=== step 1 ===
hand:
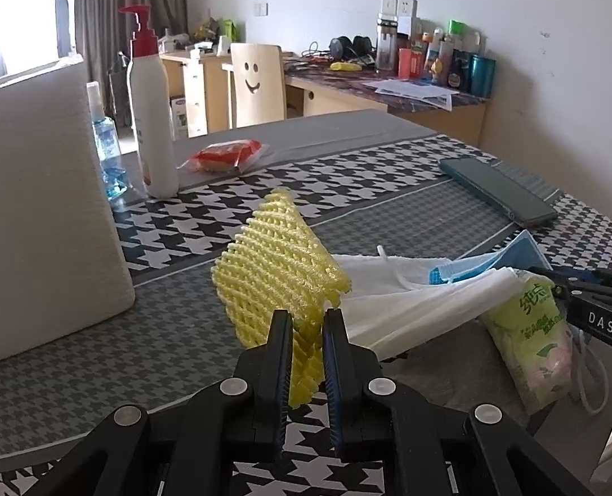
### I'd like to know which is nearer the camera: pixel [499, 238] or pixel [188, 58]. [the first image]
pixel [499, 238]

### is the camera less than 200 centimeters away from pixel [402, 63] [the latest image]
yes

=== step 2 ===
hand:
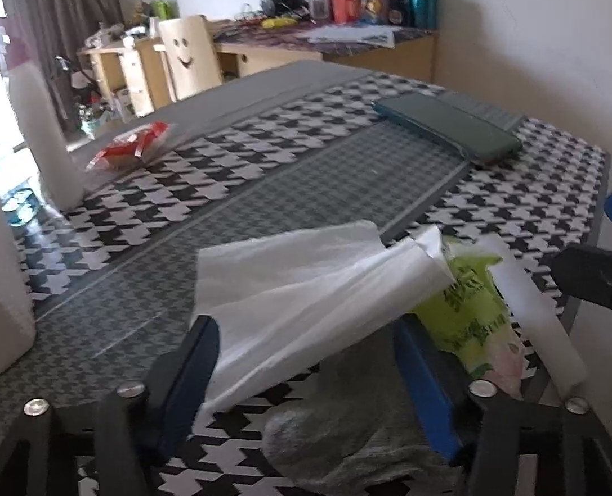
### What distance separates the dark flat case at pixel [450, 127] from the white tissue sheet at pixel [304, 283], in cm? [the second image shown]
roughly 23.6 centimeters

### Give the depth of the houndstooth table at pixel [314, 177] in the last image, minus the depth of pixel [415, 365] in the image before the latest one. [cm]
9.1 centimeters

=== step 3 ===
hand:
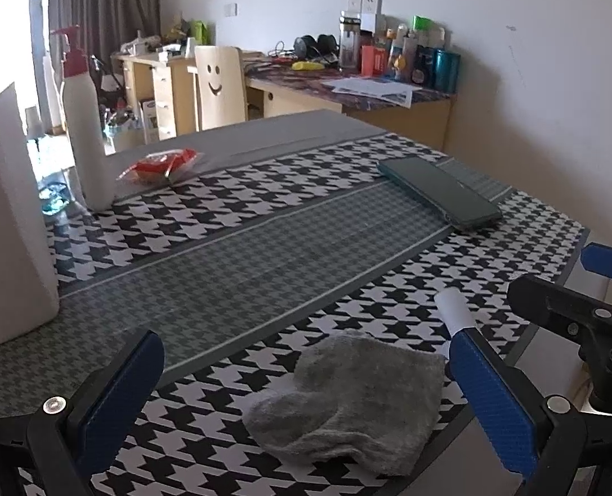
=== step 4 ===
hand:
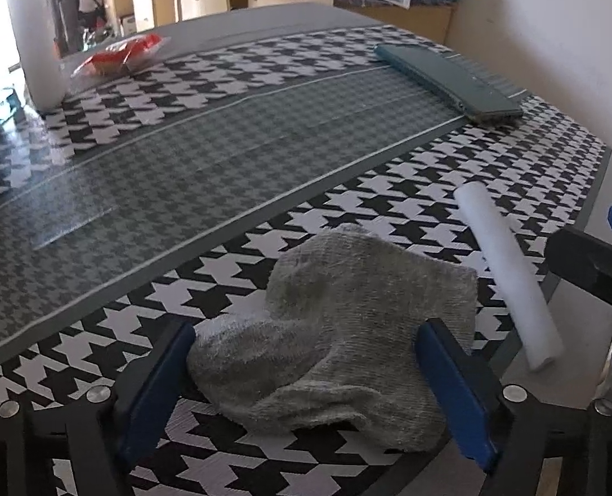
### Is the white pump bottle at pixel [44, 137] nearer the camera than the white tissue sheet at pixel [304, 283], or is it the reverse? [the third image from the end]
the white tissue sheet

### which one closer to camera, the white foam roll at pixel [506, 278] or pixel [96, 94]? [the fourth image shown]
the white foam roll at pixel [506, 278]

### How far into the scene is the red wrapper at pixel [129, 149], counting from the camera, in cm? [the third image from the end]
roughly 30.1 centimeters

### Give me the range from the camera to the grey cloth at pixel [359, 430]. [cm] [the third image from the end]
roughly 11.4 centimeters

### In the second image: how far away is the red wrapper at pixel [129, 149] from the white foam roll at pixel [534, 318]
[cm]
roughly 35.5 centimeters

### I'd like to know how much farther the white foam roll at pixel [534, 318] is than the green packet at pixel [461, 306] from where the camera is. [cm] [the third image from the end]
roughly 4.3 centimeters

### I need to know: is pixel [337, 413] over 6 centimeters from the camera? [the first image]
yes

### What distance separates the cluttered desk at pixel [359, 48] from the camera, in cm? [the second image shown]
roughly 66.6 centimeters

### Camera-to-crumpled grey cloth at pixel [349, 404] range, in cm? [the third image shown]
roughly 15.9 centimeters

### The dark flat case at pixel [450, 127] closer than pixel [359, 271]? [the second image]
no

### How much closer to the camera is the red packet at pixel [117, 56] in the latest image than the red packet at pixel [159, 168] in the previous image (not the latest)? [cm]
10.1 centimeters

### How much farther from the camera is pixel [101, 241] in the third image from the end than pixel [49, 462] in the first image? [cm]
11.7 centimeters

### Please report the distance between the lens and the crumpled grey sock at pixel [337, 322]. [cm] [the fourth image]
roughly 11.4 centimeters

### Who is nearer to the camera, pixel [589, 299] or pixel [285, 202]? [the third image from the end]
pixel [589, 299]

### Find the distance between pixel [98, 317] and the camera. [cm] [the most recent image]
roughly 12.1 centimeters

